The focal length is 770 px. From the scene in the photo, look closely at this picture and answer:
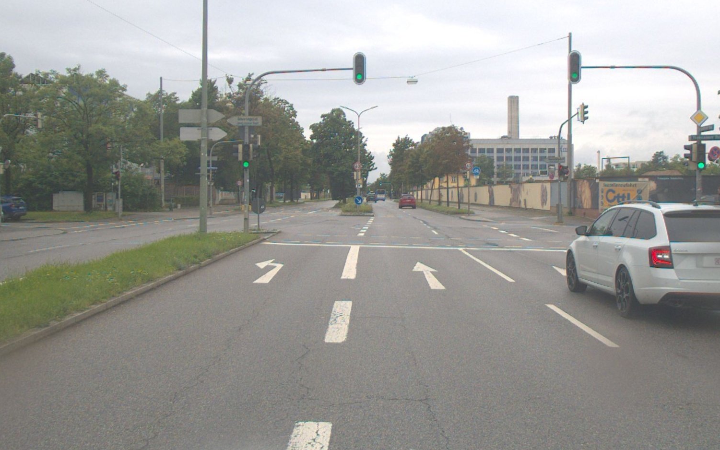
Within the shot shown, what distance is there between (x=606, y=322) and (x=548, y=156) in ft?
119

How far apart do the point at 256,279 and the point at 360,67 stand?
15.0 metres

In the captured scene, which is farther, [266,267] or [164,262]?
[266,267]

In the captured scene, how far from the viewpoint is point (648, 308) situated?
9484 mm

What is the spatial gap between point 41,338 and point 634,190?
40217mm

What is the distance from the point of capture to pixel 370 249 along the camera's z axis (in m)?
21.7

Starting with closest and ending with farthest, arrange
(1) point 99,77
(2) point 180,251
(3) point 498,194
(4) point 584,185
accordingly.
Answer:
(2) point 180,251 → (4) point 584,185 → (1) point 99,77 → (3) point 498,194

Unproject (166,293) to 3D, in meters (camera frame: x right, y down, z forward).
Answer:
(-2.91, 0.98, 11.67)

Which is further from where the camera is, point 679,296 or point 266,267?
point 266,267

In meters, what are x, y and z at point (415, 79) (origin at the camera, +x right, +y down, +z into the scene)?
(3.60, -9.04, 50.31)

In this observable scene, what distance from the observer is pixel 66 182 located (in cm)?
6666

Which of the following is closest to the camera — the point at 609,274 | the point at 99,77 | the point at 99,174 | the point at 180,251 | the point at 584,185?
the point at 609,274

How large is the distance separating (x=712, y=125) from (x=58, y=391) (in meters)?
24.2

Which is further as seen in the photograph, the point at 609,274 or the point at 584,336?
the point at 609,274

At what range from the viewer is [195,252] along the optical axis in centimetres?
1586

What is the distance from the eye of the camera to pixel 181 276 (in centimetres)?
1364

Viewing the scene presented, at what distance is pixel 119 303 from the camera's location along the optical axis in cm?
1025

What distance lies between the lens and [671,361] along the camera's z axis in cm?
750

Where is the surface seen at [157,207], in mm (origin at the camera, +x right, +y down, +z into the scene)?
(-17893, -1452, 68440)

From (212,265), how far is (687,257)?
10.2 meters

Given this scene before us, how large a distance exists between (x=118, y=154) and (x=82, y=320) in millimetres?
49157

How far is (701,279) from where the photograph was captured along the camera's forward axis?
8.49 meters

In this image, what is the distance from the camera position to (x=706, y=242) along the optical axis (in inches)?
334
